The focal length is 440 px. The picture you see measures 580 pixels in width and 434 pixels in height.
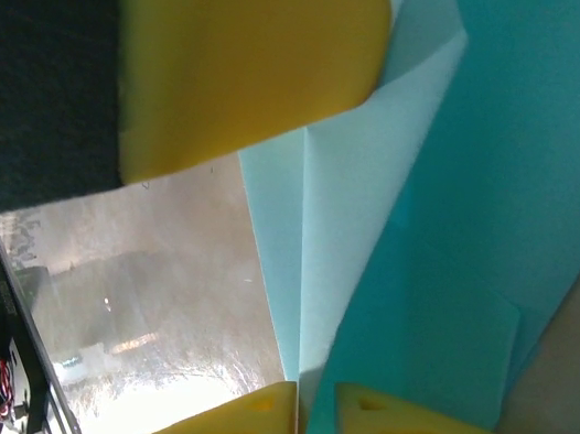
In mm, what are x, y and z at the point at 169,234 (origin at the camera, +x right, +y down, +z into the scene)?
(-45, 7, 165)

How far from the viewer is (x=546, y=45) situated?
69mm

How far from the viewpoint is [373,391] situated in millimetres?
82

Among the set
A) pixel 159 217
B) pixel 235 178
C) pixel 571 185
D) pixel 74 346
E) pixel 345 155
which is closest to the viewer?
pixel 571 185

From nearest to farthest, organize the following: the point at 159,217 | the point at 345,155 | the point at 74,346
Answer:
the point at 345,155
the point at 159,217
the point at 74,346

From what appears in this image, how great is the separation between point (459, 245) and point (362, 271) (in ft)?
0.08

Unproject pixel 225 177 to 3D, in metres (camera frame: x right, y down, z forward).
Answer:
(-0.020, -0.012, 0.136)

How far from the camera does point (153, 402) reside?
7.12 inches

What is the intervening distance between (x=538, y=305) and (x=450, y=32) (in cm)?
5.1

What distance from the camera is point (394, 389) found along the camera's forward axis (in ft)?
0.30

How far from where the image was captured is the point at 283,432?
0.07 m

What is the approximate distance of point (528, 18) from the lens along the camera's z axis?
0.07 metres

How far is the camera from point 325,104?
0.06 meters

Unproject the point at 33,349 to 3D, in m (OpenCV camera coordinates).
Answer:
(-0.192, 0.100, 0.329)

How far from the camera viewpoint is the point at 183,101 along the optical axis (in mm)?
44

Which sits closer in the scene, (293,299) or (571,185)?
(571,185)

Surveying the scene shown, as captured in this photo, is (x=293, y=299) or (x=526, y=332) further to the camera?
(x=293, y=299)

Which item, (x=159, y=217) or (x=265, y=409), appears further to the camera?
(x=159, y=217)

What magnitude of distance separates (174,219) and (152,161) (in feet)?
0.39

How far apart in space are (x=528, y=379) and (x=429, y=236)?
0.03m

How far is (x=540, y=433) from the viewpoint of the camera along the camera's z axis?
0.231 feet

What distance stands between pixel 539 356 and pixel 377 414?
0.097 feet

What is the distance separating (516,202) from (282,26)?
1.98 inches
